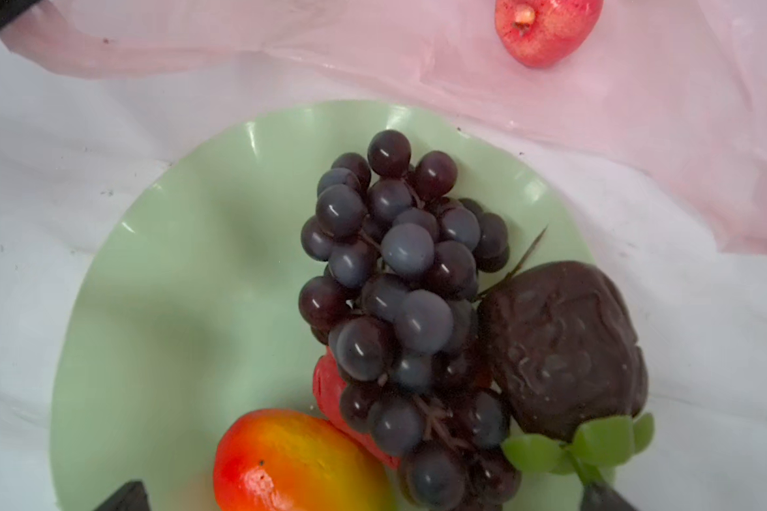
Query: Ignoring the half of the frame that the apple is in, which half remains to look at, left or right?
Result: Left.
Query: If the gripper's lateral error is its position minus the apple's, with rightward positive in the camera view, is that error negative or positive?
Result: Negative.
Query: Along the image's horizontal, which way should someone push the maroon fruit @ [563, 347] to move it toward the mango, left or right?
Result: Left.
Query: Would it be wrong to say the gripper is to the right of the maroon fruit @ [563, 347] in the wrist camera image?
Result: Yes.
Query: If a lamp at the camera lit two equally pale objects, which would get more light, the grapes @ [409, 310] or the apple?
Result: The grapes.
